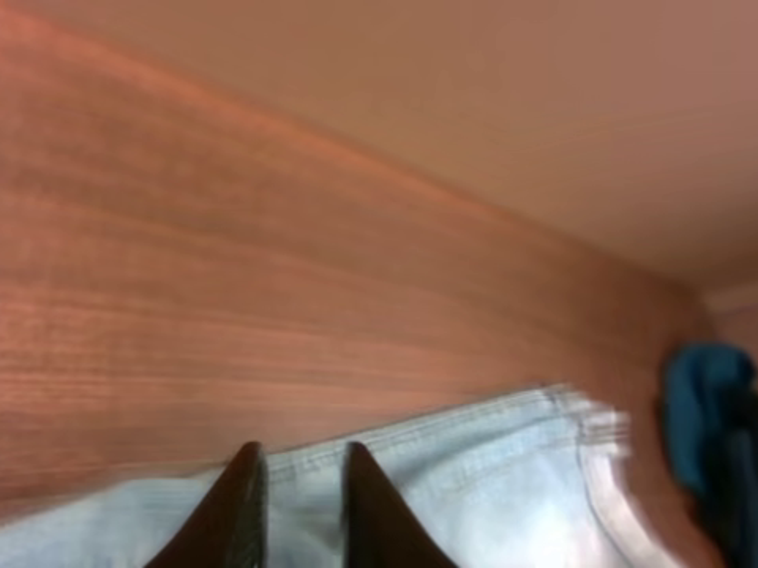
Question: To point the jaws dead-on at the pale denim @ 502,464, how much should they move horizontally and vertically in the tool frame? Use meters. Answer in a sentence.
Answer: Move the gripper 0.120 metres right and 0.167 metres down.

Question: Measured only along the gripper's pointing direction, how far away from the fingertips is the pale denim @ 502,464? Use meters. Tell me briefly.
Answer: Approximately 0.165 metres.

